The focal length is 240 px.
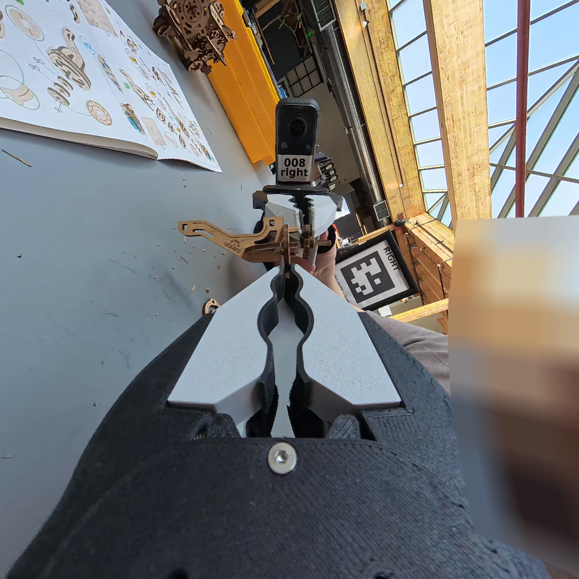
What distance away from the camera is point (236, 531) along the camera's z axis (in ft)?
0.135

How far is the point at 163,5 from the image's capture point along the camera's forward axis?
0.300 meters

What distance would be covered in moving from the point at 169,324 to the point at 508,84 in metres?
6.442

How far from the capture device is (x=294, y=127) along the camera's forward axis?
0.827ft

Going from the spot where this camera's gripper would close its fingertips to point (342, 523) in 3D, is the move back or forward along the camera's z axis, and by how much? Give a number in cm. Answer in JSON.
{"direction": "back", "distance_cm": 11.1}

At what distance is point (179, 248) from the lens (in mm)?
205

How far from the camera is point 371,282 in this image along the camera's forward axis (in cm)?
91.5

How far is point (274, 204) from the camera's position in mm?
200

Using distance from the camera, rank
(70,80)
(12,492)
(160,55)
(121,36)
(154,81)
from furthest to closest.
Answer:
1. (160,55)
2. (154,81)
3. (121,36)
4. (70,80)
5. (12,492)

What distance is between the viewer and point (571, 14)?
3.603 m

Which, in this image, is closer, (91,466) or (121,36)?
(91,466)

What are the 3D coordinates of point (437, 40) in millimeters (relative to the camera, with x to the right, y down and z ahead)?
(1958, -3306, 3223)

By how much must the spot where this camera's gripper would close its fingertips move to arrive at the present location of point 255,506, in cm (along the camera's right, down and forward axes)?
(-0.6, 5.4, -10.9)

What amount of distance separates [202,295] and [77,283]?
0.311 feet

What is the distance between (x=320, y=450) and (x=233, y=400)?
1.04 inches

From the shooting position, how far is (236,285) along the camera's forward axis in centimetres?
27.4

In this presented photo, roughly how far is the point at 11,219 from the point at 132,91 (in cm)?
17.9

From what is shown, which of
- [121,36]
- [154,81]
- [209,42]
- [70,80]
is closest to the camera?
[70,80]

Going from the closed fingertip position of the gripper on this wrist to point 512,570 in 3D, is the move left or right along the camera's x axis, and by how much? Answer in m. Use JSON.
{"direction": "right", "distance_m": 0.037}

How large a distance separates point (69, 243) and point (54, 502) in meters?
0.110

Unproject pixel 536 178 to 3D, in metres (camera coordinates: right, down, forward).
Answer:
(5.086, -2.284, 4.994)

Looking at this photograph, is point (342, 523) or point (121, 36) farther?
point (121, 36)

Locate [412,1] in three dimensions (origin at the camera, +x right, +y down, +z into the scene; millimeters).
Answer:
(2398, -5596, 4728)

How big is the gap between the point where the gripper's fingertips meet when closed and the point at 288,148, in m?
0.180

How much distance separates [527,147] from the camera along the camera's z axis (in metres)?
4.886

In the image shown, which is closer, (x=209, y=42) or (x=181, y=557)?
(x=181, y=557)

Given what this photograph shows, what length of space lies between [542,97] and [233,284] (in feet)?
23.279
